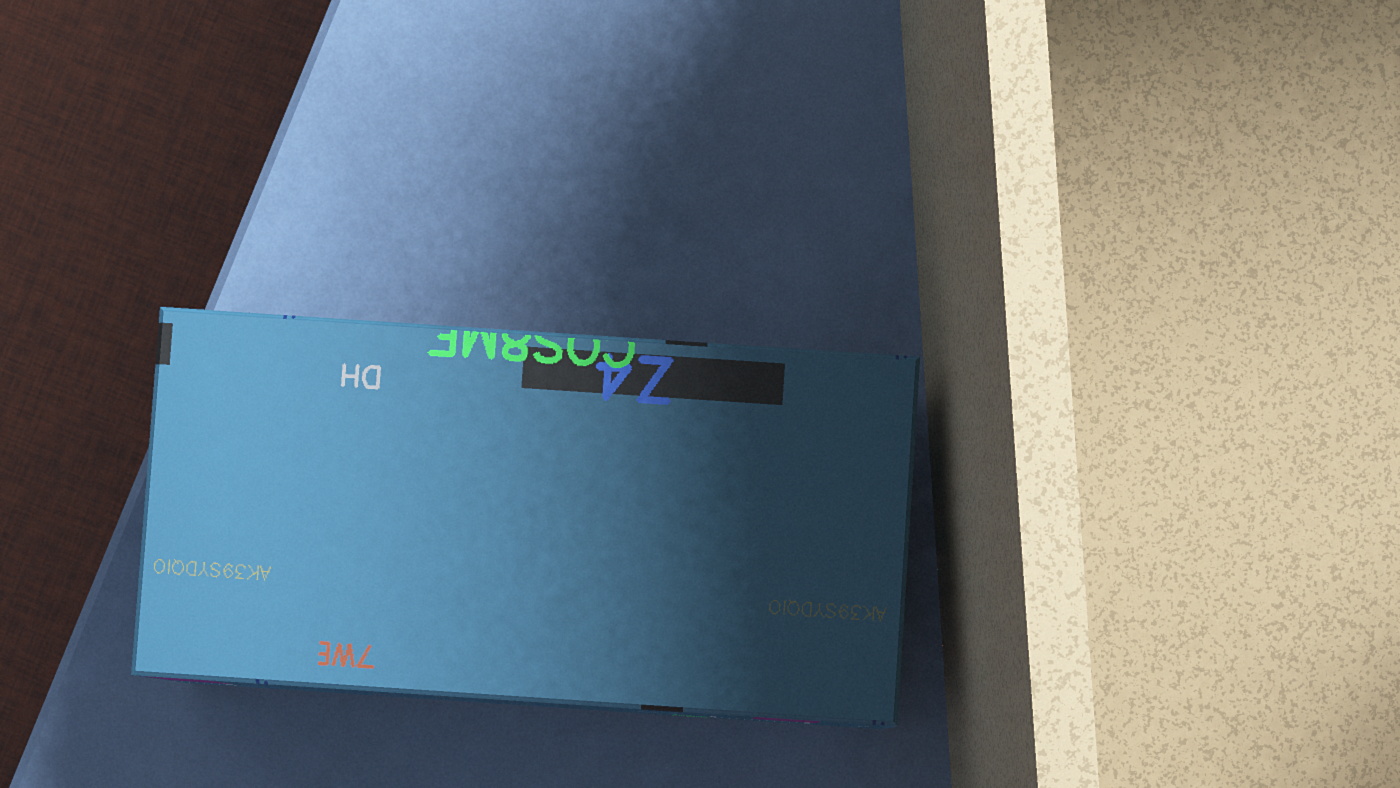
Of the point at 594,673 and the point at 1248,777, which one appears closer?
the point at 594,673

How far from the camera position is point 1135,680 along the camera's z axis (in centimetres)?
78.2

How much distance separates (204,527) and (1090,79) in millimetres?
198

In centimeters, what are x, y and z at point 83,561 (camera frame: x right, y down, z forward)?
(-21.9, 6.0, 146.7)

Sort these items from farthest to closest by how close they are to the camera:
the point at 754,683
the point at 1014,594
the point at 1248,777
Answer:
the point at 1248,777
the point at 754,683
the point at 1014,594

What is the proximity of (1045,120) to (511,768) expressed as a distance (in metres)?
0.253

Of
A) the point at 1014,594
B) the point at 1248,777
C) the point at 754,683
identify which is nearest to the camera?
the point at 1014,594

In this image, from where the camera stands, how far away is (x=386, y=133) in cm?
79.5

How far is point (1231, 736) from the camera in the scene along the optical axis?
781mm

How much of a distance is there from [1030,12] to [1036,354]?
0.157 ft

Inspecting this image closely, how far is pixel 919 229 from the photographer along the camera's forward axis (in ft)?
2.547

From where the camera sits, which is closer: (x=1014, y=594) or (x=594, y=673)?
(x=1014, y=594)

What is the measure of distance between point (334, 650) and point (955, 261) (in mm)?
129

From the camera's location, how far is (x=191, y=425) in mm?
714

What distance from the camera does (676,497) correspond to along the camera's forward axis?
28.06 inches

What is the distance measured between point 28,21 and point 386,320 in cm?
72.6

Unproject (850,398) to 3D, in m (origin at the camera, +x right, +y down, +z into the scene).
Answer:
(0.026, 0.001, 0.714)

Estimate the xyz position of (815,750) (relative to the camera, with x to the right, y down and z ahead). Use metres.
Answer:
(0.022, 0.068, 0.784)

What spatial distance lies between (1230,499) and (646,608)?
0.439 ft

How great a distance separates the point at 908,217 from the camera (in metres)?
0.793

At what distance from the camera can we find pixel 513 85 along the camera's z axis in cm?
79.6

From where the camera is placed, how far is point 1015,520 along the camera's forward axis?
576mm

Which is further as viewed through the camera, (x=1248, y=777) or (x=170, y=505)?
(x=1248, y=777)
